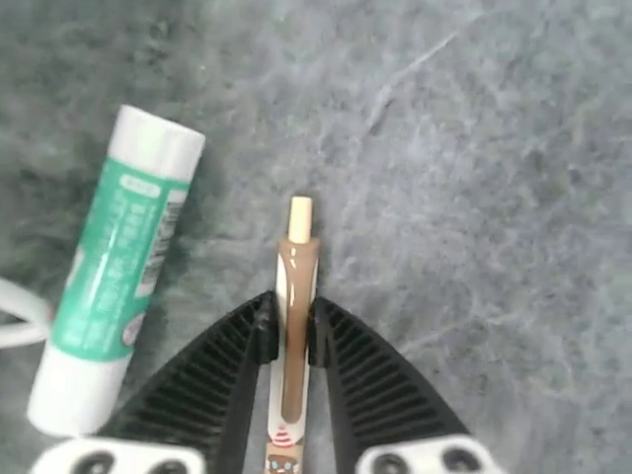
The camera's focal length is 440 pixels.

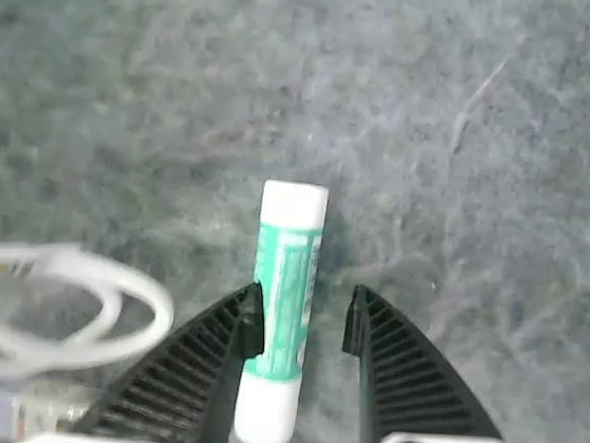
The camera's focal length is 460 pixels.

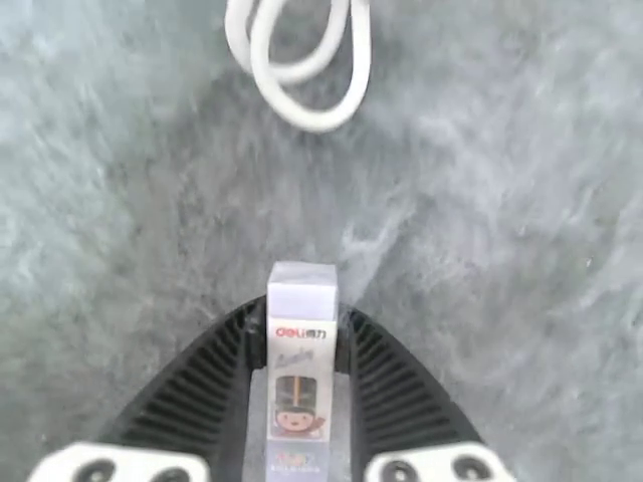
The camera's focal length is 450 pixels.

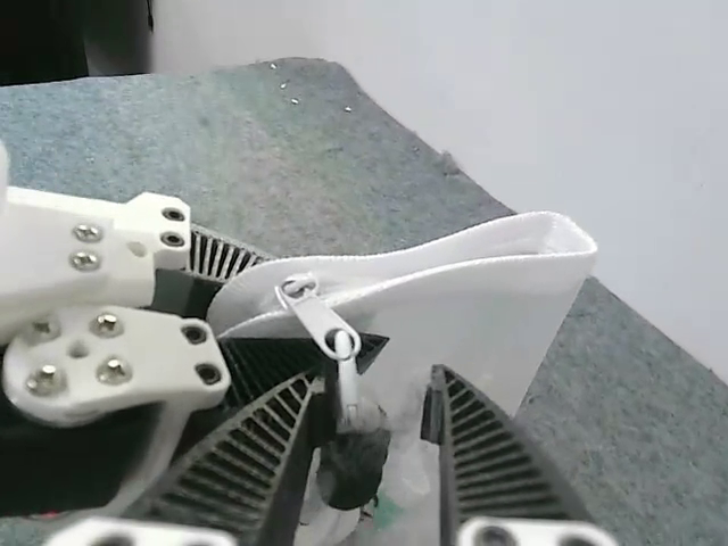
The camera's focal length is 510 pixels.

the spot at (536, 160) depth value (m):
0.548
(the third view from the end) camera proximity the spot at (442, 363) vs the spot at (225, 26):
spot at (442, 363)
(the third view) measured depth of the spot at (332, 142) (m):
0.174
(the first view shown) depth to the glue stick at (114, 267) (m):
0.103
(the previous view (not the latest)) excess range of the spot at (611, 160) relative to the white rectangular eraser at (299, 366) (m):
0.056
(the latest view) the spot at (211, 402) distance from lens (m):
0.116
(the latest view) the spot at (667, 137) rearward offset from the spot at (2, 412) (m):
0.350
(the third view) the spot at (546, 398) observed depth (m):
0.179
